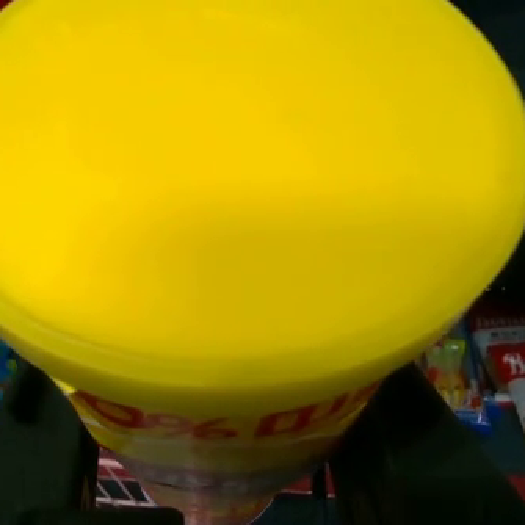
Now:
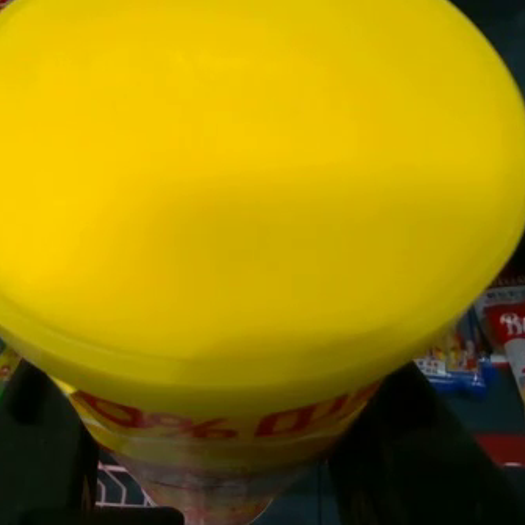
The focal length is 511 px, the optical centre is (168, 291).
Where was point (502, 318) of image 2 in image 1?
[505, 358]
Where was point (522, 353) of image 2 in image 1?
out of view
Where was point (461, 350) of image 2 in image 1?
[465, 388]
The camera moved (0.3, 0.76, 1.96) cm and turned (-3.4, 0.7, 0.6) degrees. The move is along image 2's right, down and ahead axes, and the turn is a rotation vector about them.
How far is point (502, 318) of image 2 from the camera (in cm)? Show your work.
Same point in image 1: (505, 358)
Lens distortion: small
With the camera's turn undone = (505, 358) rotated by (3.4, -0.7, -0.6) degrees = (495, 324)
Parallax in x = 495 - 502 = -7 px, too small to triangulate
Estimated depth ≈ 62.9 cm
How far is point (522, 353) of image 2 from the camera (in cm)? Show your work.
Same point in image 1: out of view, so can't triangulate
Estimated depth ≈ 60.1 cm
